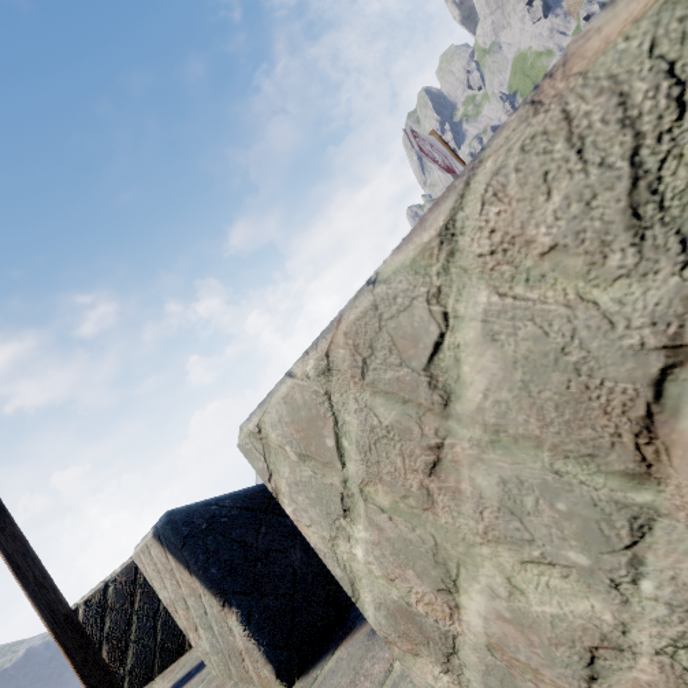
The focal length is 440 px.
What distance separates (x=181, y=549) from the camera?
215cm

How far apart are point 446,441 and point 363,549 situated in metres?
0.47

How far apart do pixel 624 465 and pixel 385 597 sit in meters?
0.75

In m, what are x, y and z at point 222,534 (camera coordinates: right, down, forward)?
(-0.61, 0.94, 2.22)

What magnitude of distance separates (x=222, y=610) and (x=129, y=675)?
3.00 meters

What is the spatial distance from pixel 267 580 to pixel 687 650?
6.43 feet

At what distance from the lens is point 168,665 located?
4.10 meters

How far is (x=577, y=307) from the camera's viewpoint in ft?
1.67

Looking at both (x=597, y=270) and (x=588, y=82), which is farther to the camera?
(x=597, y=270)

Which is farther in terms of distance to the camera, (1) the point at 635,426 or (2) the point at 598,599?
(2) the point at 598,599

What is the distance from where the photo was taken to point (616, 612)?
67 centimetres

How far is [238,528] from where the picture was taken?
7.45ft

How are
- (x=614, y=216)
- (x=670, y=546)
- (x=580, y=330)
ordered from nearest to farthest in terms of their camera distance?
(x=614, y=216)
(x=580, y=330)
(x=670, y=546)

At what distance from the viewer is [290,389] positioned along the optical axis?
37.9 inches

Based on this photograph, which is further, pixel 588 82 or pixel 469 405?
pixel 469 405

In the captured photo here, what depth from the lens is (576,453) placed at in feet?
1.95

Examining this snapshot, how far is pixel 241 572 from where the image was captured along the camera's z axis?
2.18 meters

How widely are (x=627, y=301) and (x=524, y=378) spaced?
16 cm

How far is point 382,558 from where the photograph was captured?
1021 mm

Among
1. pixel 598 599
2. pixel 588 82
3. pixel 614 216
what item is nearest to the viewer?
pixel 588 82

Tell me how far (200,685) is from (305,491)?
9.29ft

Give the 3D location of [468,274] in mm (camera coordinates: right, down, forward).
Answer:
(165, -93, 577)

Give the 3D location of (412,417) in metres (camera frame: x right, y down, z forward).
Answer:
(0.12, 0.13, 0.76)
